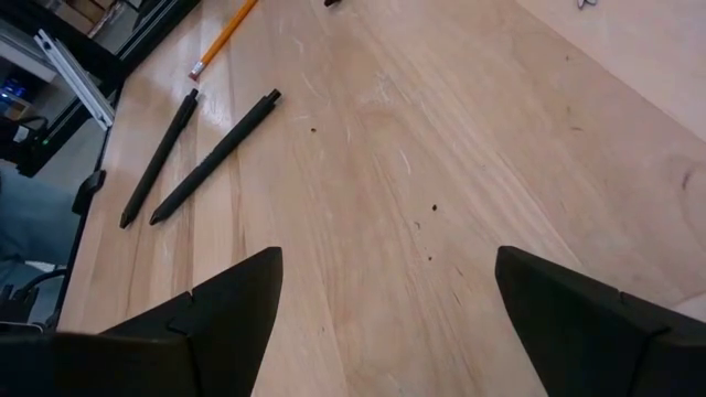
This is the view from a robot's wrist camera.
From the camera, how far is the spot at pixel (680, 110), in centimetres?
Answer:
Approximately 11.3cm.
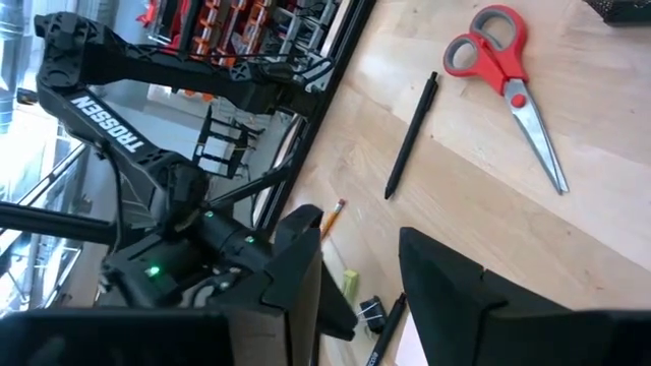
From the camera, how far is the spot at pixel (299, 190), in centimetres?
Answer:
Approximately 62.7cm.
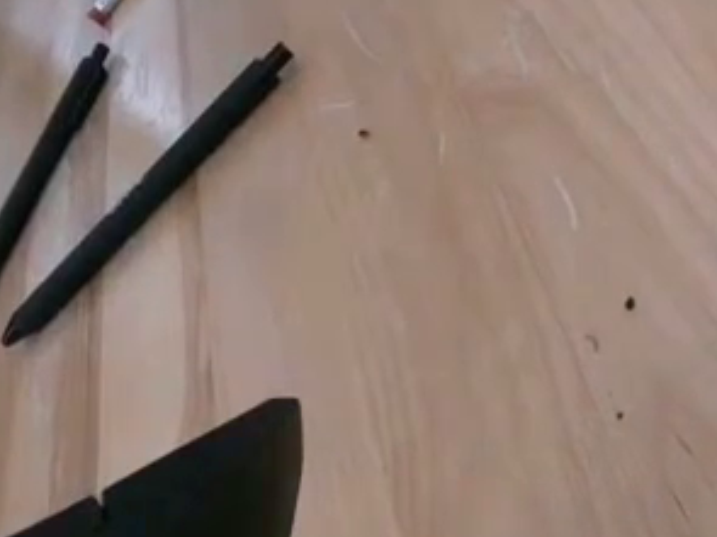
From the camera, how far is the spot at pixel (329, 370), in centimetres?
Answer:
Approximately 18.7cm.
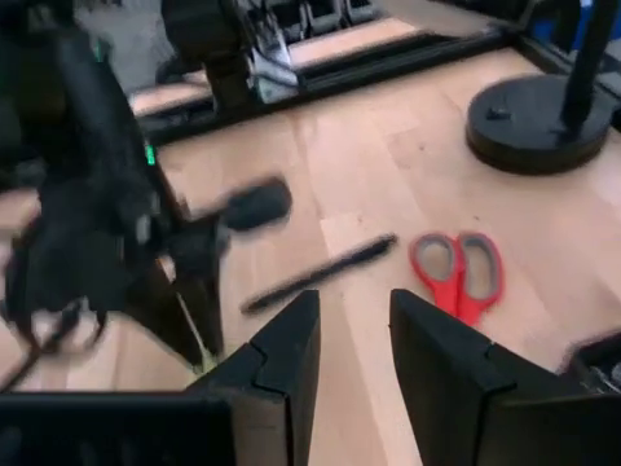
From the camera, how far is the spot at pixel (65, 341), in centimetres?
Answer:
Approximately 36.5cm.
